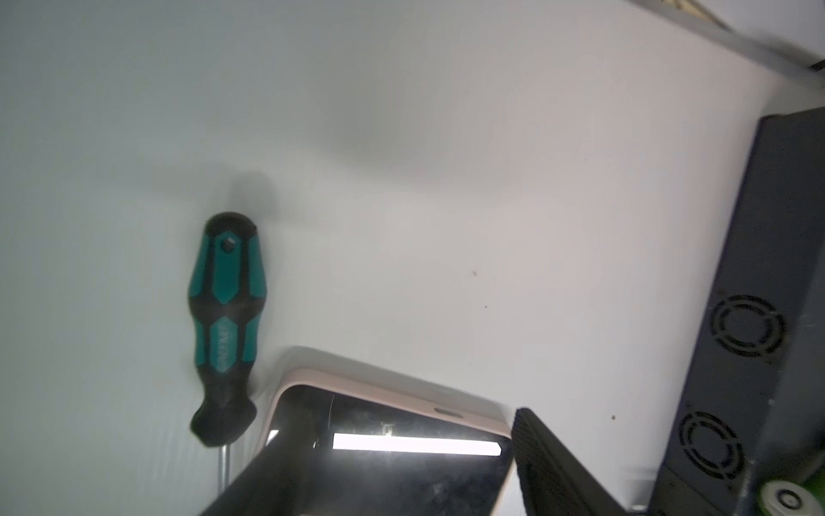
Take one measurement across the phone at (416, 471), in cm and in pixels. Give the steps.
Physical span ≈ 14.9 cm
Edge pixels: (263, 429), (500, 494)
Span in pixels = √((500 - 263)² + (494 - 429)²) = 246 px
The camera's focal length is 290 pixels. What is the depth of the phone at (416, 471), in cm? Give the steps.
Distance = focal length · physical span / span in pixels = 290 · 14.9 / 246 = 17.6 cm
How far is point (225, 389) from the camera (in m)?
0.129
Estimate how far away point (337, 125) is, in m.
0.145
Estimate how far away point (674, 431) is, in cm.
21.5
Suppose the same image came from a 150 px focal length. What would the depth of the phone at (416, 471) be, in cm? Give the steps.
Distance = focal length · physical span / span in pixels = 150 · 14.9 / 246 = 9.1 cm
